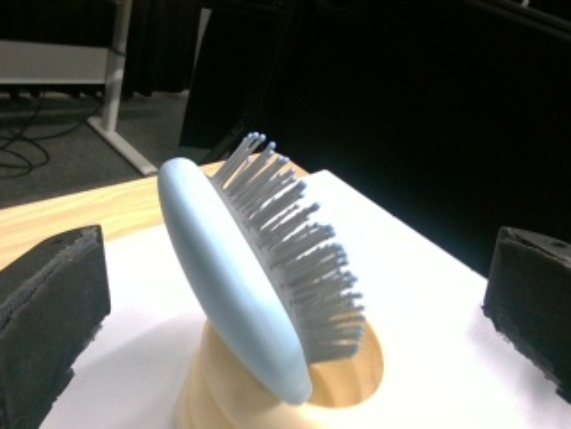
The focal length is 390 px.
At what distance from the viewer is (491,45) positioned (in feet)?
3.560

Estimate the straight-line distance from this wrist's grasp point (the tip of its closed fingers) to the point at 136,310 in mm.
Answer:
214

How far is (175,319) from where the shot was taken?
29.1 centimetres

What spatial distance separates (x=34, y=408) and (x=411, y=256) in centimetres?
48.2

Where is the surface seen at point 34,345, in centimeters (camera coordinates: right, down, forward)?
(-4.2, 2.2, 6.1)

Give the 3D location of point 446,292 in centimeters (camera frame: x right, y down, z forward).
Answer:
(18.8, 9.1, 46.5)

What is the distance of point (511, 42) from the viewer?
1.060 metres

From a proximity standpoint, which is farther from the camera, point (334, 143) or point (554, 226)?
point (334, 143)

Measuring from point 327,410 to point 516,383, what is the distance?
309mm

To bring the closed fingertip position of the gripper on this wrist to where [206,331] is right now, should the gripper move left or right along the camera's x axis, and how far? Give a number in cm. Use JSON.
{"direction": "left", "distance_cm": 4.1}

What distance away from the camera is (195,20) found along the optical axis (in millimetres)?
2151

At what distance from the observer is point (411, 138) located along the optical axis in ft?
4.174

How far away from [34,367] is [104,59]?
69.93 inches

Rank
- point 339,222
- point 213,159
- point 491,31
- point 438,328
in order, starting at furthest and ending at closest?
point 213,159 > point 491,31 > point 339,222 > point 438,328

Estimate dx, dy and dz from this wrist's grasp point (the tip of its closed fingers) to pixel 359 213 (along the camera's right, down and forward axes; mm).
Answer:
(98, -9, 427)

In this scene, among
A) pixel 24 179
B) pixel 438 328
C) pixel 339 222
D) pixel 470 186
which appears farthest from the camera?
pixel 24 179

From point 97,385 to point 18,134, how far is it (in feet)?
5.403

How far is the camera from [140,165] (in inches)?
62.50

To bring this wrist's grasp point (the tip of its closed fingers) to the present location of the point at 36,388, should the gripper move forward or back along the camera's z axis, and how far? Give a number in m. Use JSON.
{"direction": "back", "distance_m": 0.052}

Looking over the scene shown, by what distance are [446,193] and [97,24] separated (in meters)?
1.460

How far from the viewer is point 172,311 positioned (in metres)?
0.295

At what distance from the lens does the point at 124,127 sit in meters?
1.825

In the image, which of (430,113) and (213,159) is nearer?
(430,113)

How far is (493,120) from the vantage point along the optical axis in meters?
1.131

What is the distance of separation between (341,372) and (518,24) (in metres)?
1.156

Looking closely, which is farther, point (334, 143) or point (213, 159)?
point (213, 159)

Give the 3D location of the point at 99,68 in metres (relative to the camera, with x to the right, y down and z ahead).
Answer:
(-0.777, -0.606, 1.561)
